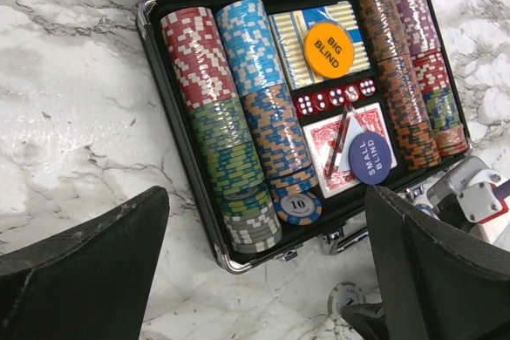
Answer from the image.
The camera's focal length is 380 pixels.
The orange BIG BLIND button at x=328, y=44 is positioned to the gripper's right.
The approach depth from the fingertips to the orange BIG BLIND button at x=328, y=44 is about 0.194 metres.
